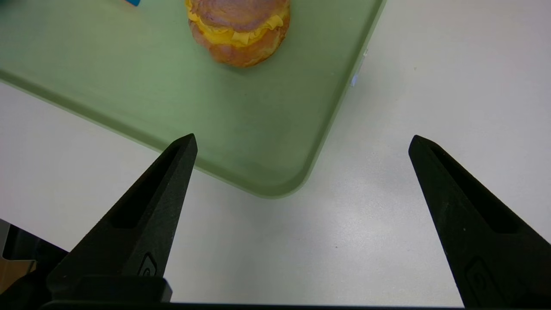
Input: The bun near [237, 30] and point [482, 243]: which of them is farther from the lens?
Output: The bun near [237, 30]
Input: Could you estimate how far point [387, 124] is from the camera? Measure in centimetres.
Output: 22.1 cm
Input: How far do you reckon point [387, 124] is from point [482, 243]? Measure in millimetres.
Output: 159 mm
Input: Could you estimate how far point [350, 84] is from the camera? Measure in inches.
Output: 8.7 in
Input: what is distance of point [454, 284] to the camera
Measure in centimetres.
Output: 23.2 cm
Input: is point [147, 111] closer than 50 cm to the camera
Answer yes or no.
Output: Yes
